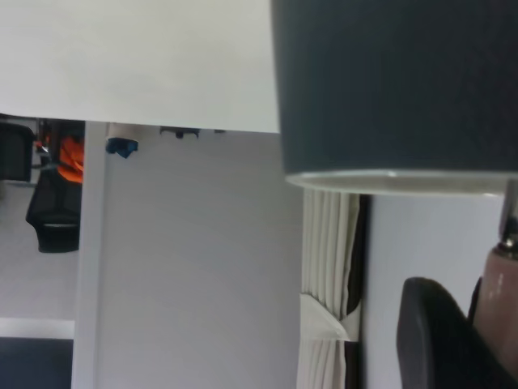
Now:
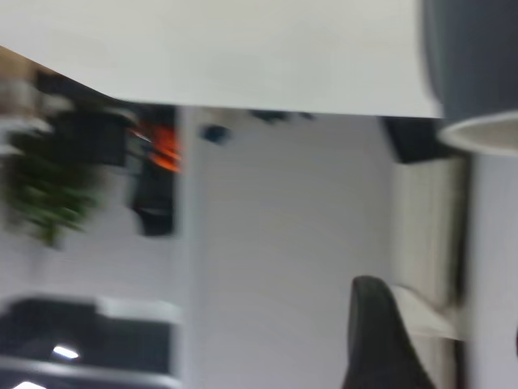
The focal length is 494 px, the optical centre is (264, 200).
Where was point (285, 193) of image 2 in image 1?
[192, 210]
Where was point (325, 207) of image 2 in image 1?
[233, 224]
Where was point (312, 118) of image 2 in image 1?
[219, 135]
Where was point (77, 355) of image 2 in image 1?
out of view
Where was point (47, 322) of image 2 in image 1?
out of view
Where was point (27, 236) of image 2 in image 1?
out of view
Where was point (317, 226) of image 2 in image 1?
[225, 243]
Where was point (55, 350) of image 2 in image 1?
out of view
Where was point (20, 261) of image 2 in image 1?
out of view
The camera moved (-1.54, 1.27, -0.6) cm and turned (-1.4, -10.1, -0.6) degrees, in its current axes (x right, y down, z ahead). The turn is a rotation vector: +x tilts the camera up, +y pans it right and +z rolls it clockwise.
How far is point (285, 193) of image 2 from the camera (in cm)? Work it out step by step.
Match in image 1: (192, 210)
Lens distortion: small
Without the rotation = (192, 210) rotated by (1.4, 10.1, 0.6) degrees = (280, 198)
Parallax in x = 280 - 285 = -5 px, too small to triangulate
Depth by eye ≈ 136.8 cm
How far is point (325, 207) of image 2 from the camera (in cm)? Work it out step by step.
Match in image 1: (233, 224)
Lens distortion: small
Without the rotation = (233, 224) rotated by (1.4, 10.1, 0.6) degrees = (320, 212)
Parallax in x = 320 - 325 = -5 px, too small to triangulate
Depth by eye ≈ 136.5 cm
